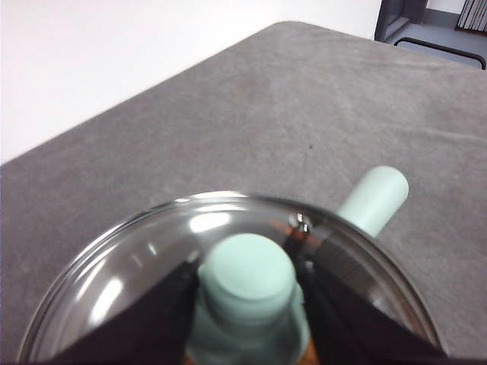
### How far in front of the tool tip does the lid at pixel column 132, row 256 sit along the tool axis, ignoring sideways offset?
43mm

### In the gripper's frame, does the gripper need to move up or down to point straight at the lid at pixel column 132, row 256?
down

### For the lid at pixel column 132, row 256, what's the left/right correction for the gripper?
59mm to the left

